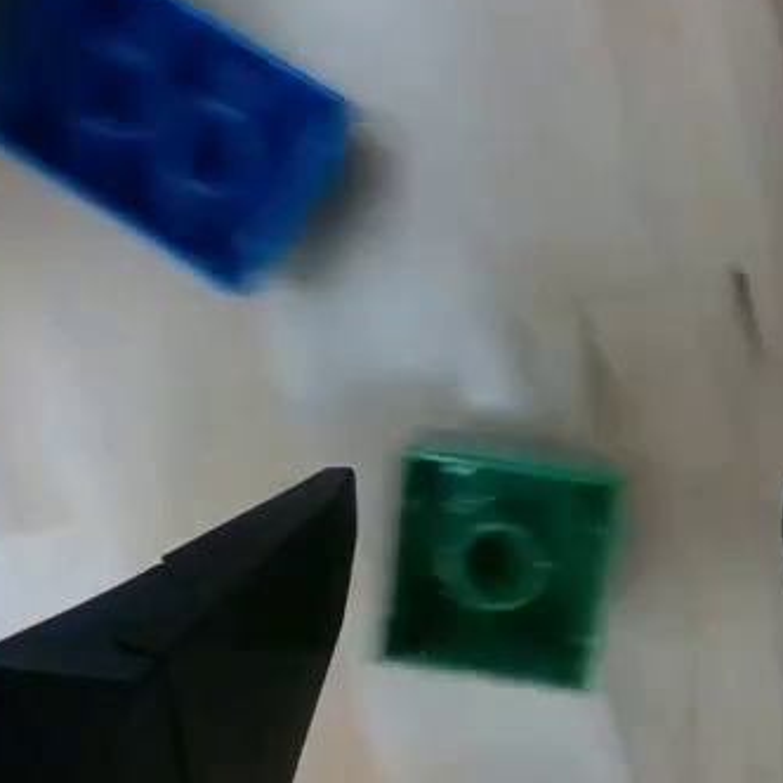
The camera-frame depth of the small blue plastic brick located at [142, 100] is 0.114m.
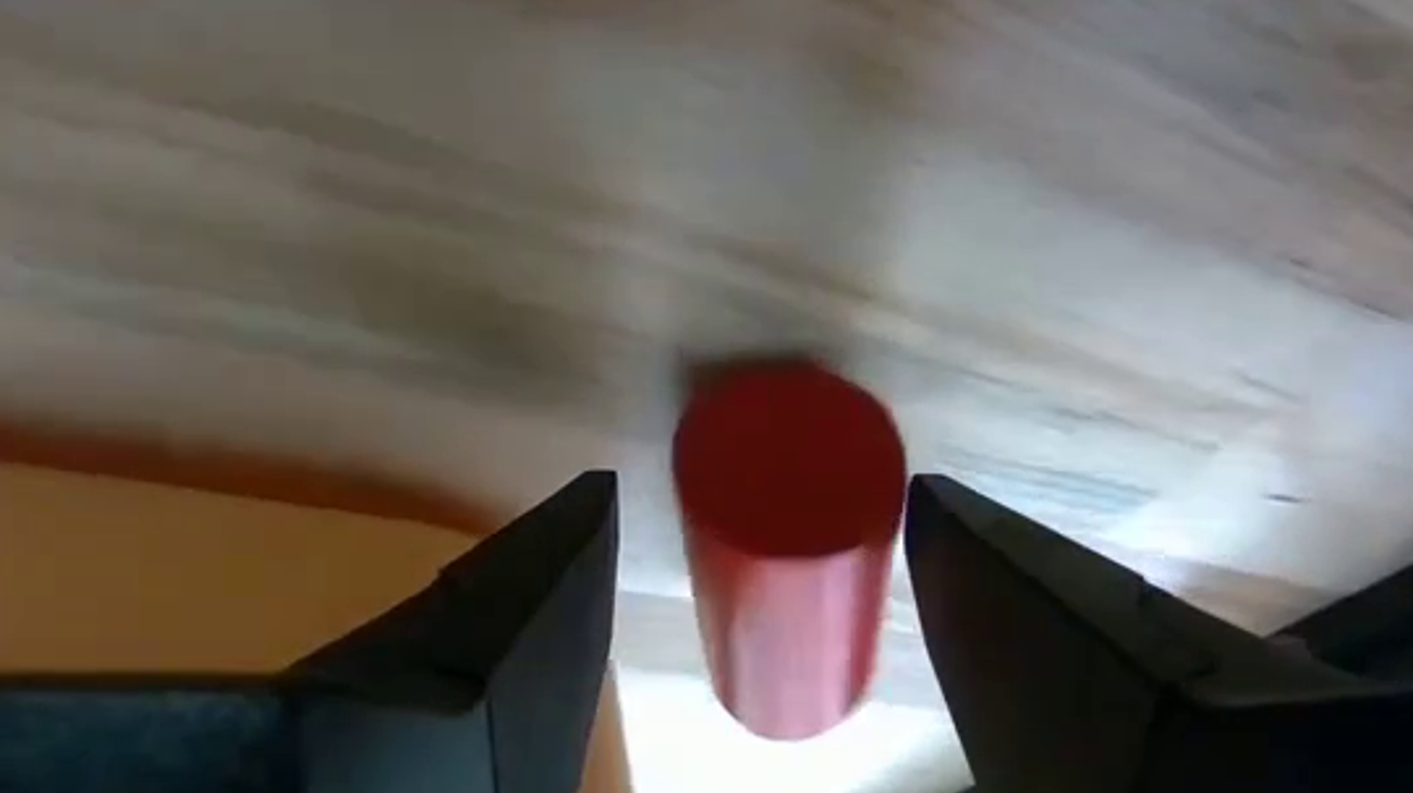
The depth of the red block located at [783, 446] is 0.113m.
